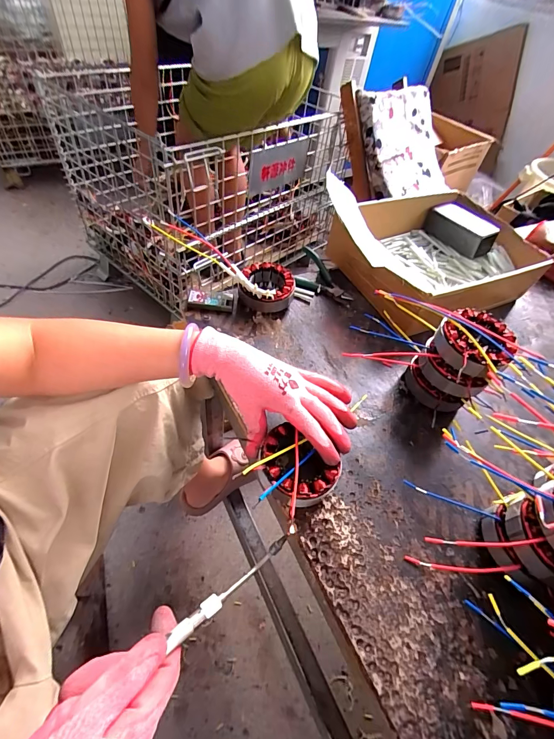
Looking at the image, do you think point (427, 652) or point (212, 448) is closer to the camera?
point (427, 652)

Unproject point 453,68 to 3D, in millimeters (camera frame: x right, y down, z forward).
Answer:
(874, -1490, 1736)

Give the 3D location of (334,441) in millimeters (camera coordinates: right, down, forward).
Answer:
(61, 76, 369)

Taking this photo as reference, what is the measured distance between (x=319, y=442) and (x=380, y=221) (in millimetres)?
504

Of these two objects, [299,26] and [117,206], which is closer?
[299,26]

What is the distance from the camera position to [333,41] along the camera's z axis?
4.644 ft

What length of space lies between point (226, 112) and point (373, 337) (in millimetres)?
693

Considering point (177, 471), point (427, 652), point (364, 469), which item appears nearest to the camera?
point (427, 652)

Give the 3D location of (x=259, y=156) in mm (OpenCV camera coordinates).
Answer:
(-48, -586, 967)

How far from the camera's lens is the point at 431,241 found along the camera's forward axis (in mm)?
699

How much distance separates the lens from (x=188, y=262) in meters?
1.022

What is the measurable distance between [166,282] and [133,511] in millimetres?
692

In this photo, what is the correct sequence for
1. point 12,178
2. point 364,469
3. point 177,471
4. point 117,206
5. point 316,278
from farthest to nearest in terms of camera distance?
point 12,178, point 117,206, point 316,278, point 177,471, point 364,469

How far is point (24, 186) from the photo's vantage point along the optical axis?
1718mm

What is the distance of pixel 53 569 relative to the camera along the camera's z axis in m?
0.396

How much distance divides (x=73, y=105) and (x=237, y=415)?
1.104 m

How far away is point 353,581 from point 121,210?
1252 millimetres

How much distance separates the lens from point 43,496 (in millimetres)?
377

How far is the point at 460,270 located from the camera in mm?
655

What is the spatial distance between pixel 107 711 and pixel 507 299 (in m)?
0.744

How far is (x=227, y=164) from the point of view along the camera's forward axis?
902mm

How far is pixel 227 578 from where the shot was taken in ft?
2.621

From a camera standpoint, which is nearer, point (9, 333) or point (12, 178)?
point (9, 333)
